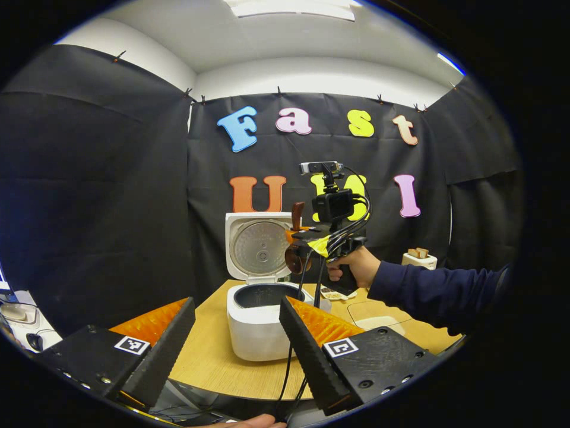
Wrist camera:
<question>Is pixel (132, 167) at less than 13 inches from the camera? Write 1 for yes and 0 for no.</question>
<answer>0</answer>
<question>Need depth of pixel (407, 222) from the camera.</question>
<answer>40.4 inches</answer>
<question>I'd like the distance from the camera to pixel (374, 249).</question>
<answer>40.5 inches</answer>
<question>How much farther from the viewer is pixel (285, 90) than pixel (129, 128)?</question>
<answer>20.6 inches</answer>
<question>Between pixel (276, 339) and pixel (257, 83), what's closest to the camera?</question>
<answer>pixel (276, 339)</answer>
